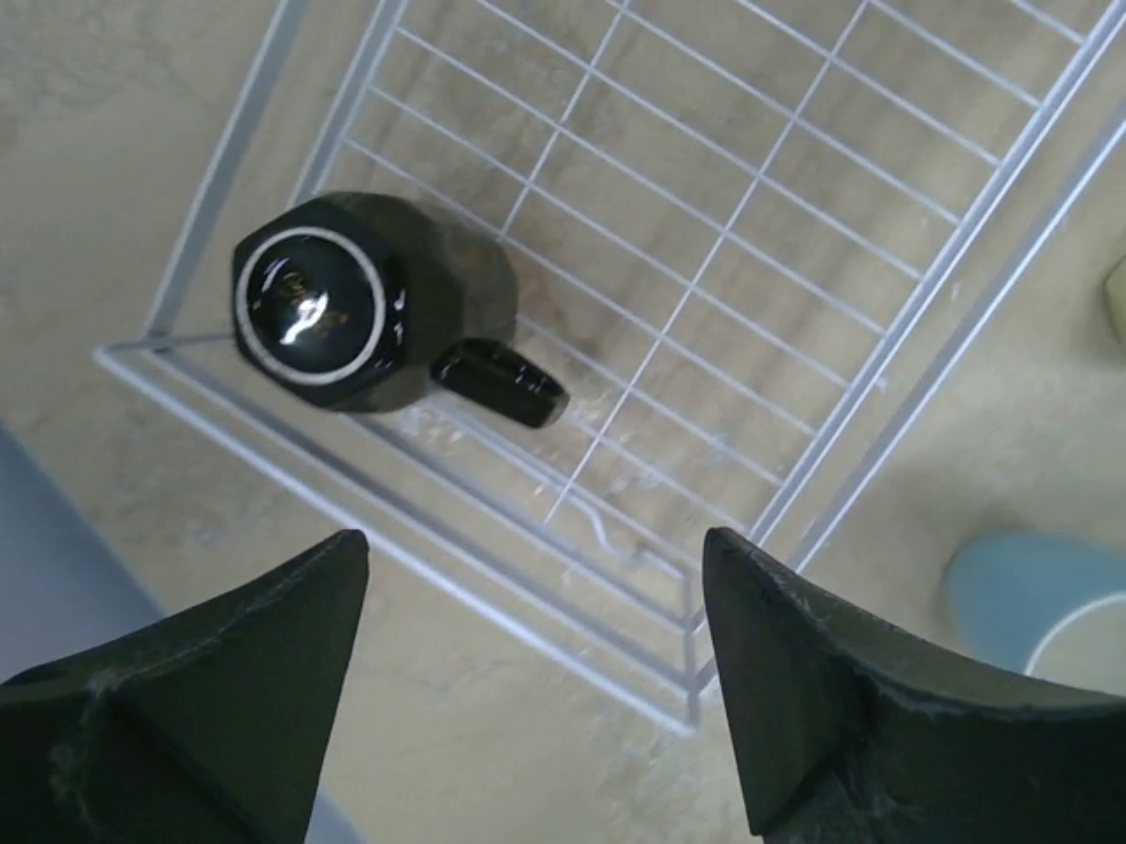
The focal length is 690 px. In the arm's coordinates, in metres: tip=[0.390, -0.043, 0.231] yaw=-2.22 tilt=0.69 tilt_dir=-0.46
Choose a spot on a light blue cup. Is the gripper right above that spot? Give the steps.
Light blue cup: pixel (1017, 588)
Going straight down, the gripper lands at: (614, 414)
Offset right in the picture ≈ 0.175 m
Offset up in the picture ≈ -0.060 m
Picture right, in the arm's axes = (cos(yaw), sin(yaw)) = (cos(-2.22), sin(-2.22)) = (-0.605, -0.797)
Picture up, in the arm's axes = (-sin(yaw), cos(yaw)) = (0.797, -0.605)
Move = offset right × picture right + offset up × picture up = 0.175 × (-0.605, -0.797) + (-0.060) × (0.797, -0.605) = (-0.154, -0.103) m
New position = tip + move = (0.390, -0.043) + (-0.154, -0.103) = (0.236, -0.146) m
Length of the move = √((-0.154)² + (-0.103)²) = 0.185 m
Lined up (within 0.02 m)? 0.185 ≥ 0.02, so no
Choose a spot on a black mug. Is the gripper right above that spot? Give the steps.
Black mug: pixel (370, 299)
Going straight down, the gripper lands at: (614, 414)
Offset right in the picture ≈ -0.061 m
Offset up in the picture ≈ 0.053 m
Picture right, in the arm's axes = (cos(yaw), sin(yaw)) = (cos(-2.22), sin(-2.22)) = (-0.605, -0.797)
Picture up, in the arm's axes = (-sin(yaw), cos(yaw)) = (0.797, -0.605)
Move = offset right × picture right + offset up × picture up = -0.061 × (-0.605, -0.797) + 0.053 × (0.797, -0.605) = (0.079, 0.017) m
New position = tip + move = (0.390, -0.043) + (0.079, 0.017) = (0.469, -0.026) m
Length of the move = √(0.079² + 0.017²) = 0.081 m
Lined up (within 0.02 m)? 0.081 ≥ 0.02, so no
